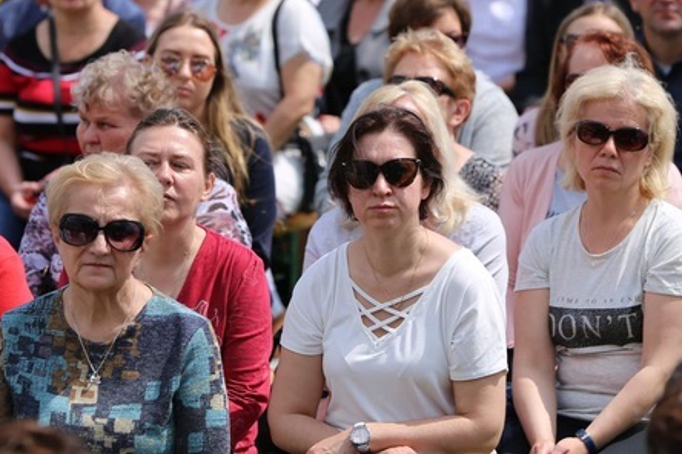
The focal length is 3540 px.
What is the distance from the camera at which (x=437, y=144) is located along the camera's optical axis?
407 inches

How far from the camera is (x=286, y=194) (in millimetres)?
15092

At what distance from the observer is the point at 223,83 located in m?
13.5

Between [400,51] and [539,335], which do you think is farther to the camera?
[400,51]

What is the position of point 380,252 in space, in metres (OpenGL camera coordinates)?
(0.11, -0.07, -10.05)

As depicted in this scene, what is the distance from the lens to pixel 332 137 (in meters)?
15.1

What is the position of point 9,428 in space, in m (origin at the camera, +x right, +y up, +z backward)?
(-0.67, -0.41, -7.15)

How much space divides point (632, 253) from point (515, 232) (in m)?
1.67

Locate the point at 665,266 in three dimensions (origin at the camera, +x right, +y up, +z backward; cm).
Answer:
(94, -11, -1027)

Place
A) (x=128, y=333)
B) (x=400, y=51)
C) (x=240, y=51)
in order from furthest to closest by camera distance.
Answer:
(x=240, y=51) > (x=400, y=51) > (x=128, y=333)

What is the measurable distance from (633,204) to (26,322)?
2.10 metres

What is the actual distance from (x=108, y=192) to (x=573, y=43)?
3.70 m

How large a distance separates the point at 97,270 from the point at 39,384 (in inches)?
13.1

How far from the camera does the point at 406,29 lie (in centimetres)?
1461

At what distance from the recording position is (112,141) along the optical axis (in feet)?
40.4

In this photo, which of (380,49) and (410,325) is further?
(380,49)

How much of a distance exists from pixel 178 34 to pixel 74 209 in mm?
4071

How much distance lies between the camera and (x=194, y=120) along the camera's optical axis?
37.3 ft

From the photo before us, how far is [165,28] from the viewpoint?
13660 millimetres

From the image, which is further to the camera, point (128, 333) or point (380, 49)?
point (380, 49)

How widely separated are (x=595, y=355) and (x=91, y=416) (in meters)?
1.91

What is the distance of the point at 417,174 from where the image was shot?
10083mm

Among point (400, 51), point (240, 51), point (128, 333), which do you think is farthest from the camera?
point (240, 51)
